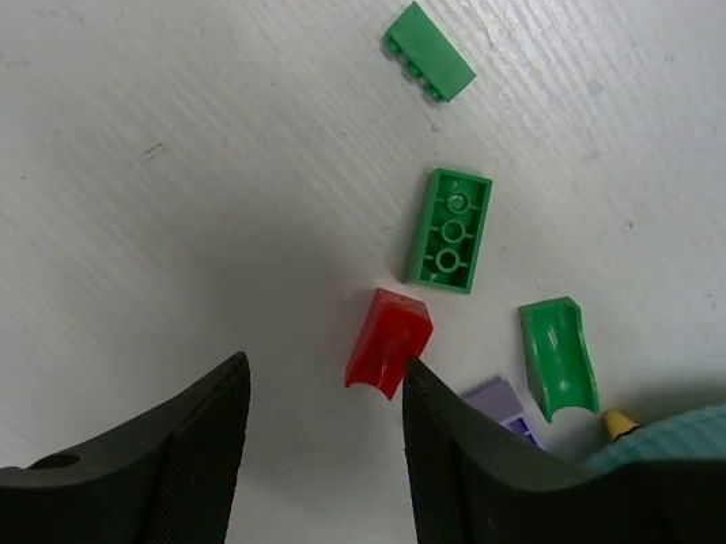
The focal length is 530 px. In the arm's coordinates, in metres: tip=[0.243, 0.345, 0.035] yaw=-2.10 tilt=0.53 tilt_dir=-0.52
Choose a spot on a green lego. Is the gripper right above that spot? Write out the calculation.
Green lego: pixel (415, 38)
Spot straight below the gripper: (327, 336)
Offset right in the picture ≈ 0.023 m
Offset up in the picture ≈ 0.084 m
Picture right, in the arm's axes = (cos(yaw), sin(yaw)) = (cos(-2.10), sin(-2.10)) = (-0.505, -0.863)
Picture up, in the arm's axes = (-sin(yaw), cos(yaw)) = (0.863, -0.505)
Move = offset right * picture right + offset up * picture up = 0.023 * (-0.505, -0.863) + 0.084 * (0.863, -0.505) = (0.061, -0.062) m
Target = tip + move = (0.243, 0.345) + (0.061, -0.062) = (0.304, 0.283) m
Length of the move = sqrt(0.061^2 + (-0.062)^2) = 0.087 m
Lined up (within 0.02 m)? 0.087 >= 0.02, so no
